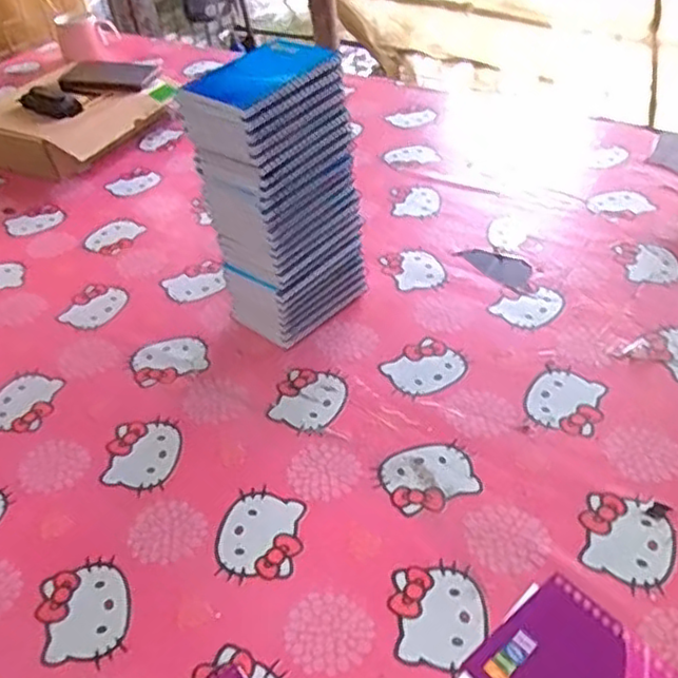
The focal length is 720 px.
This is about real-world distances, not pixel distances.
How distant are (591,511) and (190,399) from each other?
40.4 cm

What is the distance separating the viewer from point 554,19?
1997 millimetres

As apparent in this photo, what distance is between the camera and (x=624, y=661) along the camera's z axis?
0.367m

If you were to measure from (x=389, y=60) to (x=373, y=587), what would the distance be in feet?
5.649

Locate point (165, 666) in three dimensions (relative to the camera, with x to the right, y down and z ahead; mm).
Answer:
(-127, 239, 533)

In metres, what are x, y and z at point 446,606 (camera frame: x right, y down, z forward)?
(0.082, 0.205, 0.549)

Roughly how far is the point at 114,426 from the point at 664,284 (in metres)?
0.620

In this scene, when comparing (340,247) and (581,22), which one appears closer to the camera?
(340,247)

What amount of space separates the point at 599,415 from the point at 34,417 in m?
0.567

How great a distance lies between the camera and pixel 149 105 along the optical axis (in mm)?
1193

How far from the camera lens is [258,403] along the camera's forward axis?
0.734 meters

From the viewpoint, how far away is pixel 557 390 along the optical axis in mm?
701

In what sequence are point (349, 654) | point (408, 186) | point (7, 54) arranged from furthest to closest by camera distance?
point (7, 54), point (408, 186), point (349, 654)

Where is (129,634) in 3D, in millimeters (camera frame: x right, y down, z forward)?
(-161, 227, 562)

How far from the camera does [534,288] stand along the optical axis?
2.707ft

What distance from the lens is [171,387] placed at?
30.07 inches

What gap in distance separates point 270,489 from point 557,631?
0.321 m

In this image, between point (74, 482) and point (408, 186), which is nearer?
point (74, 482)

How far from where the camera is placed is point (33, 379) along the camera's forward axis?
0.795 metres

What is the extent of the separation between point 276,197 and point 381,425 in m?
0.238

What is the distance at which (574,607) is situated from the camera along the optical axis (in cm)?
39.1

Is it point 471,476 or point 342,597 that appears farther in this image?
point 471,476

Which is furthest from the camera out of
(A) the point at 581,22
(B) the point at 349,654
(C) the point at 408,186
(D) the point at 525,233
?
(A) the point at 581,22
